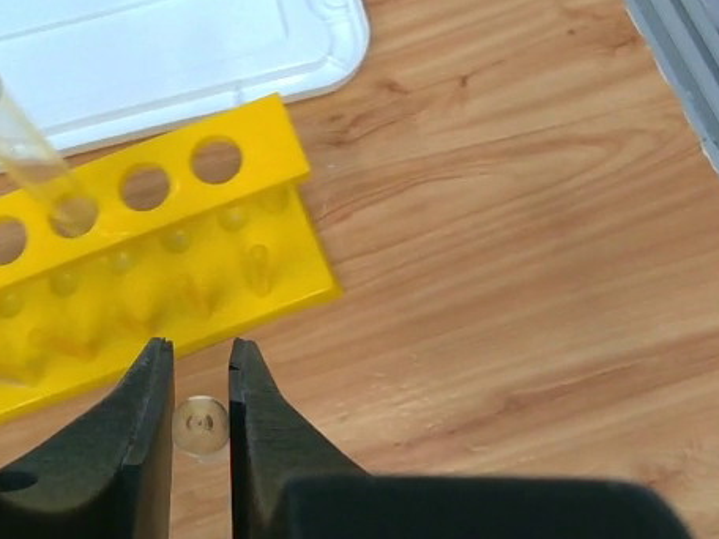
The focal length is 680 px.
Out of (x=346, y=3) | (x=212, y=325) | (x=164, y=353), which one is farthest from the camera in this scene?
(x=346, y=3)

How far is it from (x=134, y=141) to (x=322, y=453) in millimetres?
322

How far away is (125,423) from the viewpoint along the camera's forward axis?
3.62 inches

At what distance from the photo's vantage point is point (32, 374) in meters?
0.32

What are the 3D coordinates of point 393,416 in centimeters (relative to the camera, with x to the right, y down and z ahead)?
(1.5, 7.3, 34.7)

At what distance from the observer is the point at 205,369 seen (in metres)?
0.34

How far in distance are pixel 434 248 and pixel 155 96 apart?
176 millimetres

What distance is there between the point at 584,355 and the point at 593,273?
0.04m

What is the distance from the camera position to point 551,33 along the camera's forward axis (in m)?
0.40

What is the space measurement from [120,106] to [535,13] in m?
0.24

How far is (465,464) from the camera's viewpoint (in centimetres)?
34.4

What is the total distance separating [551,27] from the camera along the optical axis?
404 mm

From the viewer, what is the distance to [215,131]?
0.912 feet

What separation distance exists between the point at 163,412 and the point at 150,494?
18mm

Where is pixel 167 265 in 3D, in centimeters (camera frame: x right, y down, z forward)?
(-9.9, -0.2, 34.1)

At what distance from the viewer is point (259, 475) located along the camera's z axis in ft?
0.25

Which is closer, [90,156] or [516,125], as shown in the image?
[90,156]

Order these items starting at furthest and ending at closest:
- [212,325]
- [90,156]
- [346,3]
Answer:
[346,3], [90,156], [212,325]

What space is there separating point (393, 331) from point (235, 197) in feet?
0.40

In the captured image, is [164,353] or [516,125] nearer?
[164,353]

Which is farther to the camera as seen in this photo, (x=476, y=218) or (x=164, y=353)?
(x=476, y=218)

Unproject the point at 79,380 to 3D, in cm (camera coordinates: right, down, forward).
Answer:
(-14.1, 5.7, 32.5)

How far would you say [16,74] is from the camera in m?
0.37
